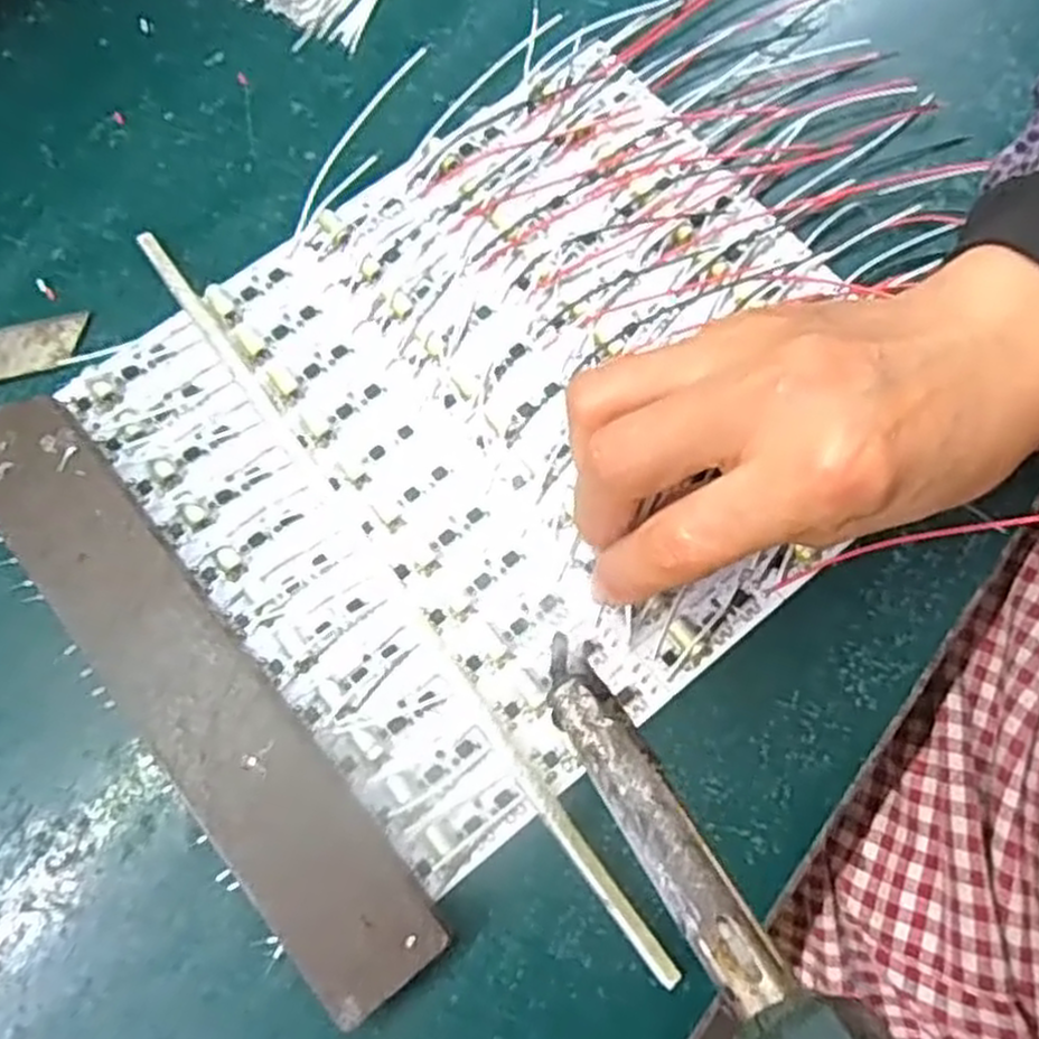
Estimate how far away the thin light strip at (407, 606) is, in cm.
26.7
